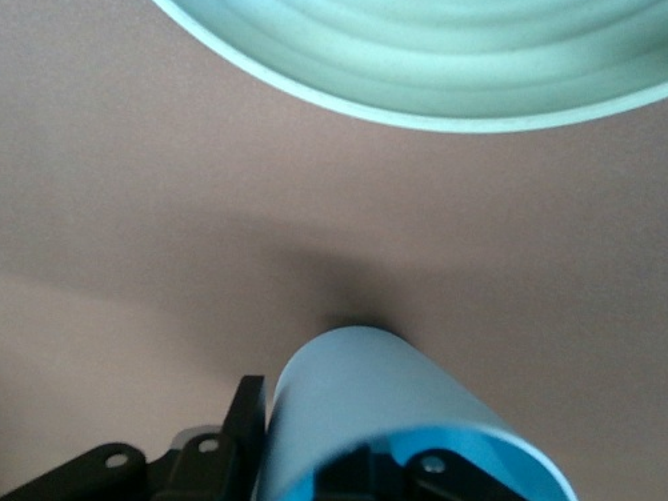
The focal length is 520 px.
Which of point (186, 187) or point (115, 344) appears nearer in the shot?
point (186, 187)

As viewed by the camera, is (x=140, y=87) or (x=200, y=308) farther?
(x=200, y=308)

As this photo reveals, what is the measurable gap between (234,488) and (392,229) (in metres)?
0.088

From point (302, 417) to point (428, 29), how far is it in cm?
10.2

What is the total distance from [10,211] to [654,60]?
0.207 metres

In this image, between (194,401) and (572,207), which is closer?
(572,207)

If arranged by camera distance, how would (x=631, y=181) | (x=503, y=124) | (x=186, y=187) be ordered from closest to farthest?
1. (x=503, y=124)
2. (x=631, y=181)
3. (x=186, y=187)

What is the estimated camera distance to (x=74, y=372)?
22.9 centimetres

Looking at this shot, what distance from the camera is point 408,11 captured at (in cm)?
12.5

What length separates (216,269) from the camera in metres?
0.186

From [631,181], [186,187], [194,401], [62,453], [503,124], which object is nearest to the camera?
[503,124]

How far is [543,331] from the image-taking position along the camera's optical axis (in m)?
0.177

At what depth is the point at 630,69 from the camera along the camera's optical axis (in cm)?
11.4

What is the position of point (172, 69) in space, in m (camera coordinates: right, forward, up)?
(-0.048, 0.150, 0.054)

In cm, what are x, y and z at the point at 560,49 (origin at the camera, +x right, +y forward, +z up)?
(5.3, 12.1, 4.7)

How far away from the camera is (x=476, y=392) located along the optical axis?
0.196m

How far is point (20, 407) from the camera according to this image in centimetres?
25.0

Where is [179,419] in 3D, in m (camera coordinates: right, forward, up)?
(-0.070, 0.234, -0.076)

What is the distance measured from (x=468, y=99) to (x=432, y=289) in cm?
7.2

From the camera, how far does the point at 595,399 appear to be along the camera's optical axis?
7.43 inches

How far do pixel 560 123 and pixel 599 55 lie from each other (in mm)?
20

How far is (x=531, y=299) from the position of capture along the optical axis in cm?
17.1

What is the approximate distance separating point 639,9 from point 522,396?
0.133 metres
